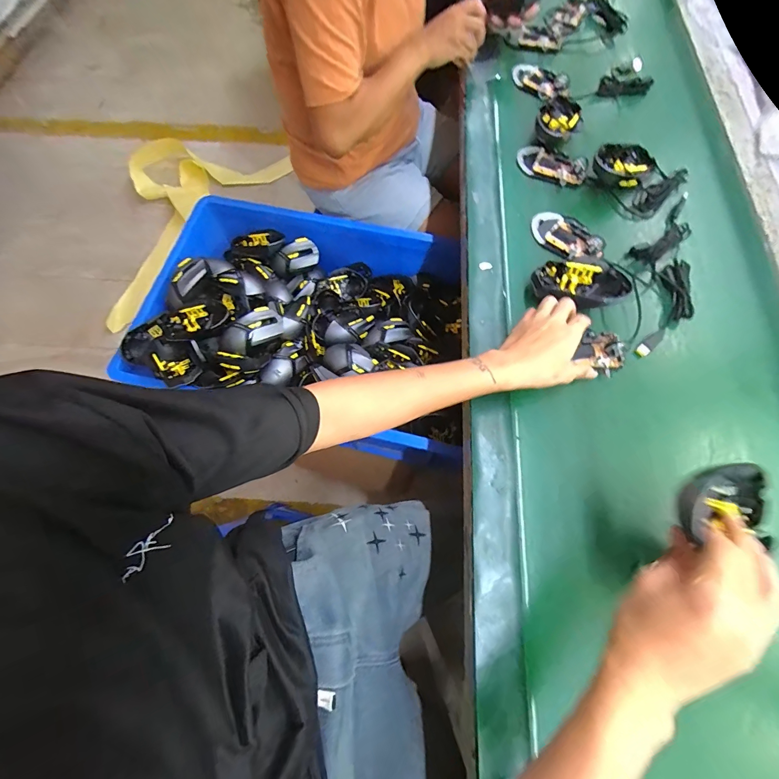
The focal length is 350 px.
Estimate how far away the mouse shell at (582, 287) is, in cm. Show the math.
Opposite edges: (532, 292), (631, 279)
Real size ≈ 13.3 cm
Size in the image = sqrt((631 - 532)^2 + (292 - 279)^2) = 100 px
Depth = focal length * real size / size in the image = 350 * 13.3 / 100 = 46.5 cm
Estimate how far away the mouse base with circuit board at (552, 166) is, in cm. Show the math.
Opposite edges: (516, 156), (587, 177)
Real size ≈ 11.8 cm
Size in the image = sqrt((587 - 516)^2 + (177 - 156)^2) = 74 px
Depth = focal length * real size / size in the image = 350 * 11.8 / 74 = 55.8 cm
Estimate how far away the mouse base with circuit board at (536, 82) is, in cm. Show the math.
Opposite edges: (511, 73), (568, 93)
Real size ≈ 10.9 cm
Size in the image = sqrt((568 - 511)^2 + (93 - 73)^2) = 60 px
Depth = focal length * real size / size in the image = 350 * 10.9 / 60 = 63.6 cm
